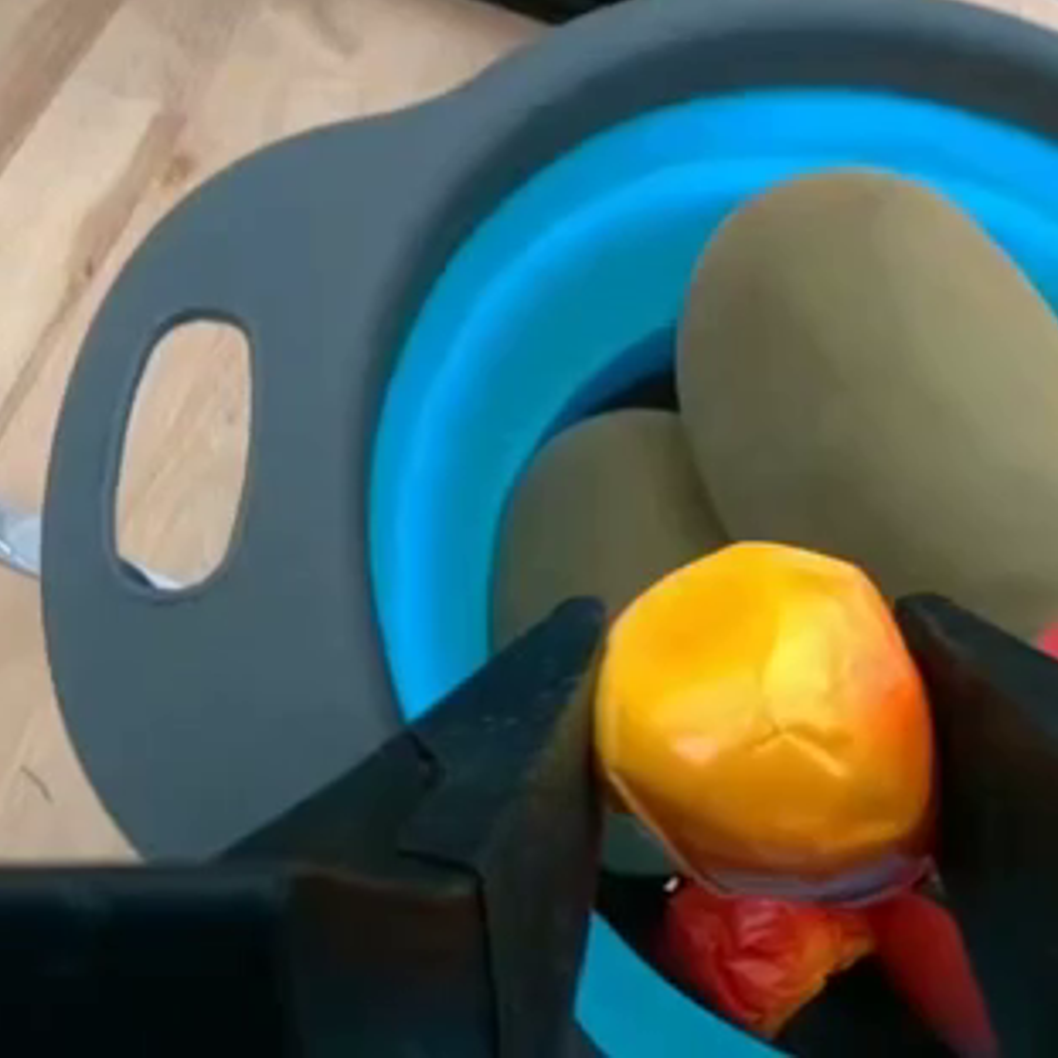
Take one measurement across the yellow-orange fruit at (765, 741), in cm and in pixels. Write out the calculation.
Physical size: about 2.8 cm
Edge pixels: (765, 546), (765, 893)
Apparent size = 893 - 546 = 347 px
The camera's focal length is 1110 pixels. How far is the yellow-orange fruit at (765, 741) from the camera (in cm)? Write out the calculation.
Depth = focal length * physical size / apparent size = 1110 * 2.8 / 347 = 9.0 cm
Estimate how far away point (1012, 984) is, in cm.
8.1
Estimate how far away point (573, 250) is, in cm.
18.0
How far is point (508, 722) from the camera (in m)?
0.076
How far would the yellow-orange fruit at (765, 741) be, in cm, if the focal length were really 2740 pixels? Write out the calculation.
Depth = focal length * physical size / apparent size = 2740 * 2.8 / 347 = 22.1 cm
